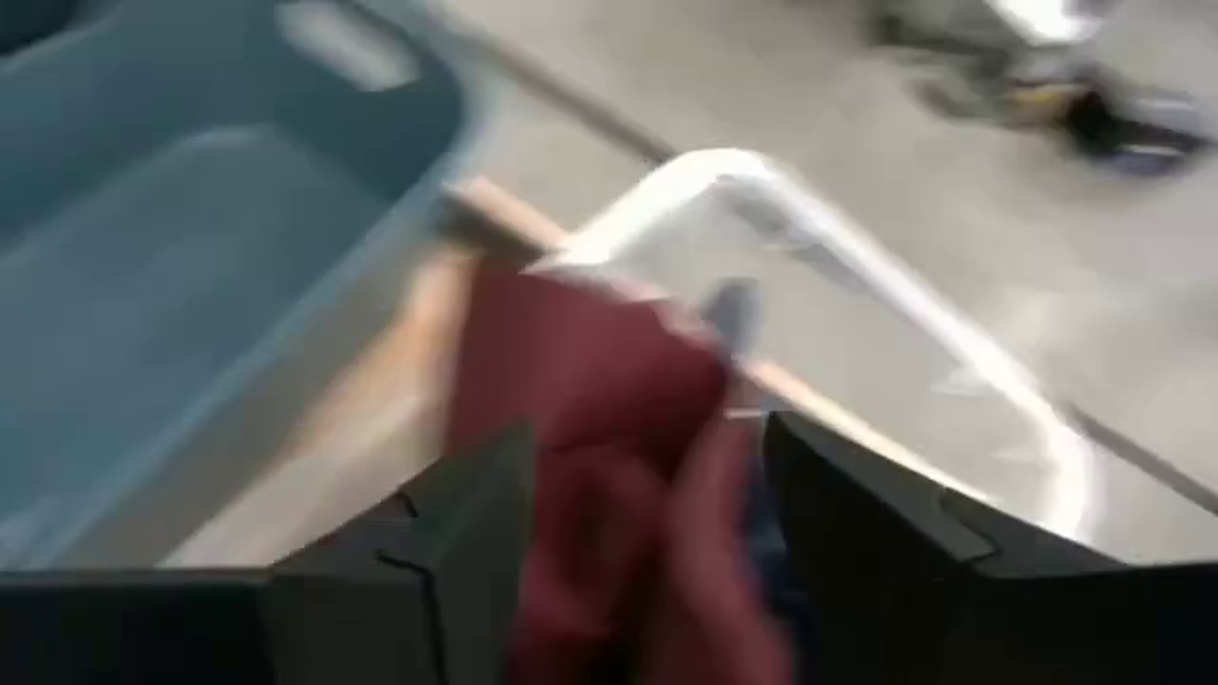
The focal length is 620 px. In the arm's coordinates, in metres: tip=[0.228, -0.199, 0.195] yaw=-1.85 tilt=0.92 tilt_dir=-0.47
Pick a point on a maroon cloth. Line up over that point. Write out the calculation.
Maroon cloth: pixel (590, 419)
Spot straight below the gripper: (513, 612)
Gap right in the image ≈ -0.005 m (as if seen from straight overhead; perspective puts the point's pixel right of the landing spot)
Gap up in the image ≈ 0.020 m
Image right, in the arm's axes = (cos(yaw), sin(yaw)) = (cos(-1.85), sin(-1.85)) = (-0.276, -0.961)
Image up, in the arm's axes = (-sin(yaw), cos(yaw)) = (0.961, -0.276)
Move = gap right * image right + gap up * image up = -0.005 * (-0.276, -0.961) + 0.020 * (0.961, -0.276) = (0.021, -0.001) m
Target = tip + move = (0.228, -0.199) + (0.021, -0.001) = (0.249, -0.200) m
Length of the move = sqrt(0.021^2 + (-0.001)^2) = 0.021 m
Lined up before moving (within 0.02 m)? 0.021 >= 0.02, so no
